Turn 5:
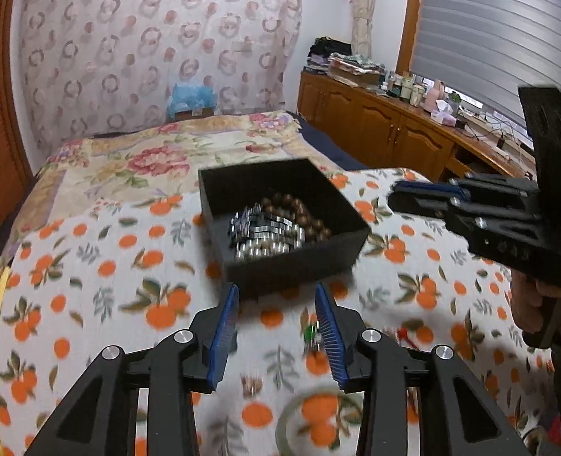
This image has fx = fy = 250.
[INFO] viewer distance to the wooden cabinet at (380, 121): 1410 mm
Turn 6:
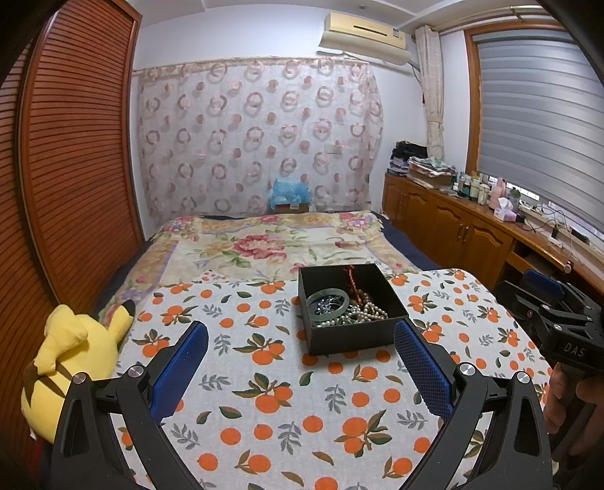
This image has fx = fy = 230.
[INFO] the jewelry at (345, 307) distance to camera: 324 mm
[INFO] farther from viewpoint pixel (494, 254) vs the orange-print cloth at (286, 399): pixel (494, 254)
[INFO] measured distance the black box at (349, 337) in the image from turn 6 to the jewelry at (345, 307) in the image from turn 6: 62 mm
